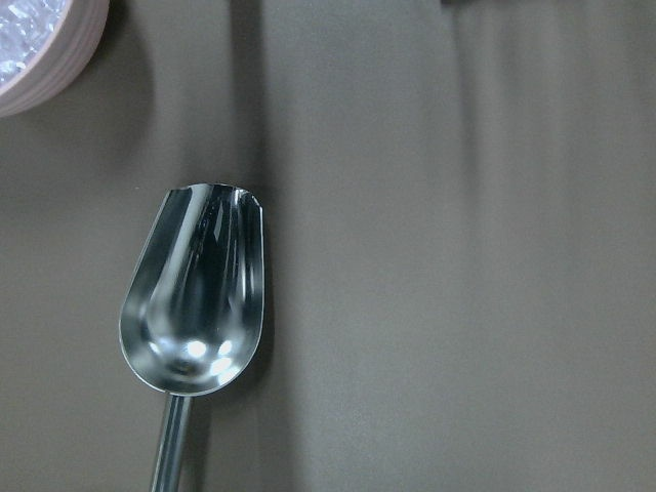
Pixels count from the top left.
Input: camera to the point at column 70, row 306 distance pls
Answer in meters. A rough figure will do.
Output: About 0.36 meters from the camera.
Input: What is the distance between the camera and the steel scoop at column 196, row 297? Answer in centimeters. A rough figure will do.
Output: Approximately 33 centimeters.
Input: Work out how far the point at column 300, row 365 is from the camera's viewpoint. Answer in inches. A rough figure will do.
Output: Roughly 14 inches.
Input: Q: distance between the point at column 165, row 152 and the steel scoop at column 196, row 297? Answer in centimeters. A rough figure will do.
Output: I get 11 centimeters.
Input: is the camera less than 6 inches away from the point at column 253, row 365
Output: No
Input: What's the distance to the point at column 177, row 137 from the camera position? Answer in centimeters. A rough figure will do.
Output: The depth is 35 centimeters.
